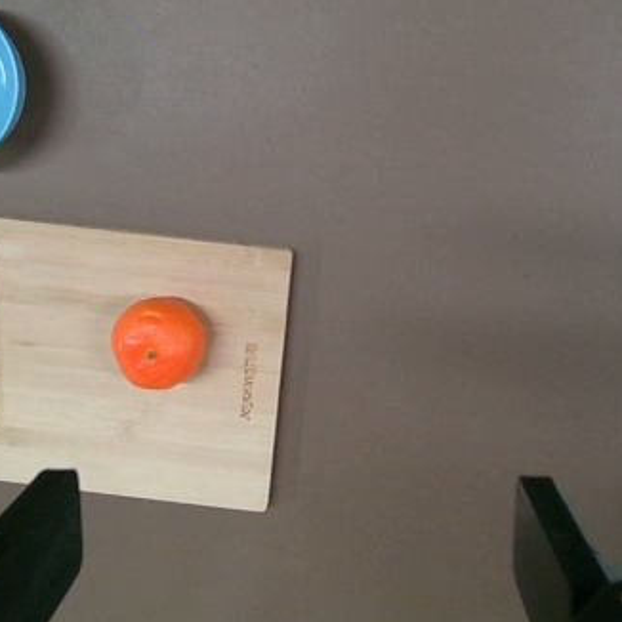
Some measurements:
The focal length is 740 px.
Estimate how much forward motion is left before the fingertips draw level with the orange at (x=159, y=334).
41.7cm along the approach axis.
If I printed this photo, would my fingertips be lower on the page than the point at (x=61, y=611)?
No.
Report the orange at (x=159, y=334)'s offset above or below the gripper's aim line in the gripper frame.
Go 5.2cm down.
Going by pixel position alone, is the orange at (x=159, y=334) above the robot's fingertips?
Yes.
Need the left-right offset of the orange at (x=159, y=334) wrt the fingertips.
I'd say 13.8cm to the left.
